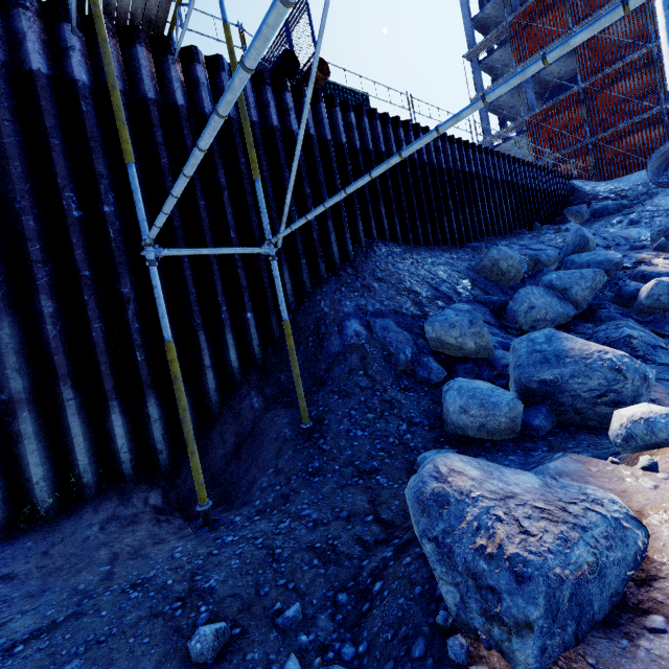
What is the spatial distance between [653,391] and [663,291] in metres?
2.04

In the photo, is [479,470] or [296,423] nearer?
[479,470]

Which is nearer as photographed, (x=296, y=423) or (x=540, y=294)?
(x=296, y=423)

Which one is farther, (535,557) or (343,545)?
(343,545)

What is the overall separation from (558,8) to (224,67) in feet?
106

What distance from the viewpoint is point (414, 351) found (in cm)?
607

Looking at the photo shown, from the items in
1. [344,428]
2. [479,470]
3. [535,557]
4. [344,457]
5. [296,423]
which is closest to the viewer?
[535,557]

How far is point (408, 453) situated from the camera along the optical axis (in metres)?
3.96

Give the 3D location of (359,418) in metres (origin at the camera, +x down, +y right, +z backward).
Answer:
(1.21, 0.35, -4.79)

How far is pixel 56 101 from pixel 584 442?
8.34 metres

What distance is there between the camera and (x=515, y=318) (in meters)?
6.95

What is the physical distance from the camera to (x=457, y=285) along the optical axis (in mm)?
8039

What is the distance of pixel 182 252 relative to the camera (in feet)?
12.6

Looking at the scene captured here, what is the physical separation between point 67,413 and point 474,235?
12689mm

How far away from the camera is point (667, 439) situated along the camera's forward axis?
234cm

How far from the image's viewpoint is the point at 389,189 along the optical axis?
31.3 ft

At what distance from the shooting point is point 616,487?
2.20 metres

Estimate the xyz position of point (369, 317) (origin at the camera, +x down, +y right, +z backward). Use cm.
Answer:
(-35, 72, -684)

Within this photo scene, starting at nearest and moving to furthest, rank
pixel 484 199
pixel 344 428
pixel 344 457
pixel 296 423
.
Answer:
pixel 344 457 < pixel 344 428 < pixel 296 423 < pixel 484 199

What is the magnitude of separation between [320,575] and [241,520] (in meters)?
1.54

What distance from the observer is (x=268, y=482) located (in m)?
4.30

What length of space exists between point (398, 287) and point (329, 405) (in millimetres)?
3626

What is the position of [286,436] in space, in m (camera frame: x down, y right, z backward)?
(1.54, -0.72, -5.05)
